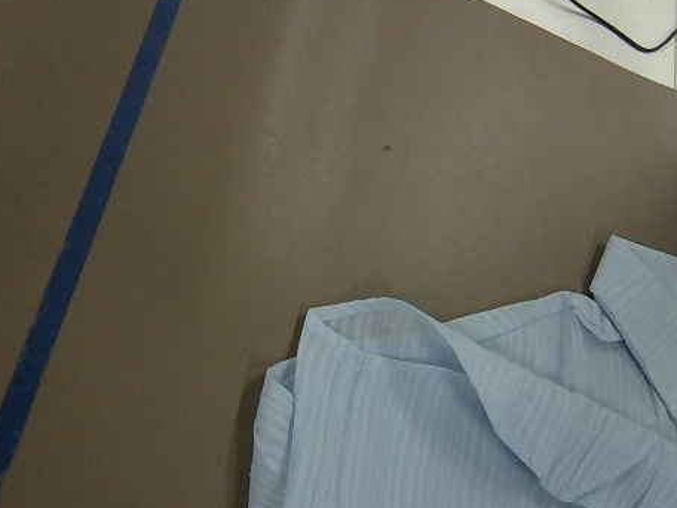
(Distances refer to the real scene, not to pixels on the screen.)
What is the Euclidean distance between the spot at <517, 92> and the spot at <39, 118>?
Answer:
about 24.7 cm
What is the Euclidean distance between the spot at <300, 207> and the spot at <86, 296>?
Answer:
about 10.0 cm
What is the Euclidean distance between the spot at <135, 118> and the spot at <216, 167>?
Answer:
about 4.0 cm
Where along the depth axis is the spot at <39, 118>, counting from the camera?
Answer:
about 29.3 cm
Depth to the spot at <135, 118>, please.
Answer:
about 30.7 cm
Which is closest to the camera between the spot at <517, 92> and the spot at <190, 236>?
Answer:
the spot at <190, 236>
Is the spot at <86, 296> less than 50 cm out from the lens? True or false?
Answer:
true
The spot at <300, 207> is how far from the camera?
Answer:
about 32.2 cm
